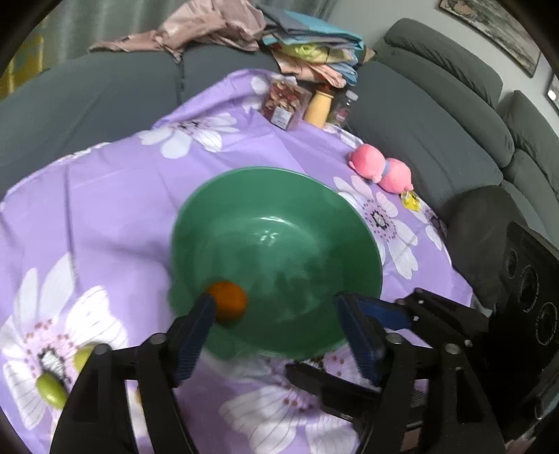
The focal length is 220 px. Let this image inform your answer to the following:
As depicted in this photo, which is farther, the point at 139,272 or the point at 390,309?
the point at 139,272

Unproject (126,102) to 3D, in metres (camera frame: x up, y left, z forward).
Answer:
(0.297, 0.328, 0.307)

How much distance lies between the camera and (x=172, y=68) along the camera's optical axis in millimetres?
329

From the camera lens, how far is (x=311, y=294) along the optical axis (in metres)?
0.250

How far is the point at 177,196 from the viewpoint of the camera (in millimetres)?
274

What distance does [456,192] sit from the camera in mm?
474

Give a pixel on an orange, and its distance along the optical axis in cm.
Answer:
(227, 304), 18.6 cm

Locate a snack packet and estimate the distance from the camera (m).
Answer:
(282, 105), 0.456 m

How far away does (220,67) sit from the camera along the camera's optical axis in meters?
0.381

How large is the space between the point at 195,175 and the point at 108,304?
0.734ft

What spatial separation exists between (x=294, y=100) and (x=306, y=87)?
0.182 metres

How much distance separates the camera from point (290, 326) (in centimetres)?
21.8

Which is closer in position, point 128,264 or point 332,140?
point 128,264

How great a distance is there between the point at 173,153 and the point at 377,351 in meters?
0.392

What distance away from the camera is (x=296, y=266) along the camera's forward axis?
26.8 cm

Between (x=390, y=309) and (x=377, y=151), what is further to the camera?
(x=377, y=151)

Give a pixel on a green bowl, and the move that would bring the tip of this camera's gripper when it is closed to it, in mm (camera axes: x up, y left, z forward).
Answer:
(314, 196), offset (89, -45, 132)

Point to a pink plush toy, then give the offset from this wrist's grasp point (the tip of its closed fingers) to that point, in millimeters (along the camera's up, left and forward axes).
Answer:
(380, 171), offset (200, -249, 335)

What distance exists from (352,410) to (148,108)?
0.570 meters

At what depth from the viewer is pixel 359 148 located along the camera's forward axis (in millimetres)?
473

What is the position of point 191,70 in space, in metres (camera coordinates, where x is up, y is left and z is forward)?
(0.393, 0.203, 0.356)
